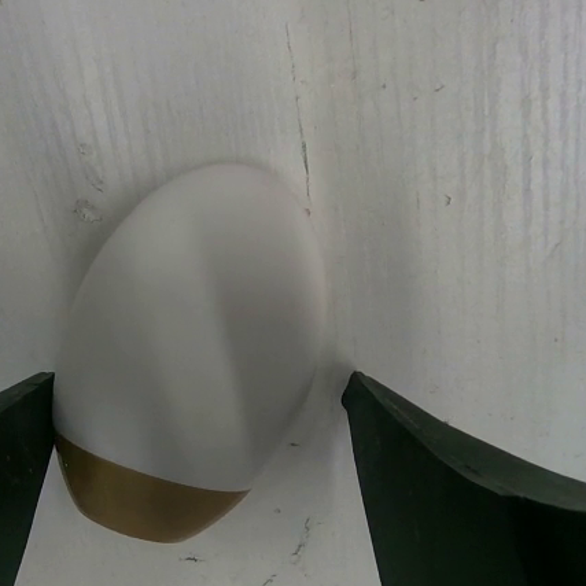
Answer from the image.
From this photo, how wide is the egg? Roughly is fine. The egg is roughly 65 millimetres across.
From the camera, how far is the egg? Roughly is fine. The egg lies at roughly 130 millimetres from the camera.
Actual length of the egg, please. Roughly is fine. Tip to tip, the egg measures about 99 millimetres.
